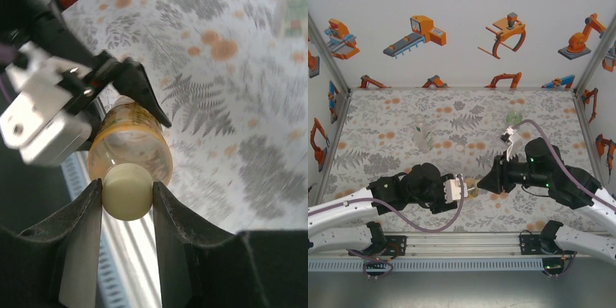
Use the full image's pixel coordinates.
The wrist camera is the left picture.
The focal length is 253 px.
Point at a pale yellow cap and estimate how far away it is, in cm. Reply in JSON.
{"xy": [127, 191], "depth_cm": 13.8}
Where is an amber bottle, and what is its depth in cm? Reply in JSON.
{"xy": [131, 146], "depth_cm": 17.0}
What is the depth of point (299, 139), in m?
0.380
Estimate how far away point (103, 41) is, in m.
0.580
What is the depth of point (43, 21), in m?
0.202
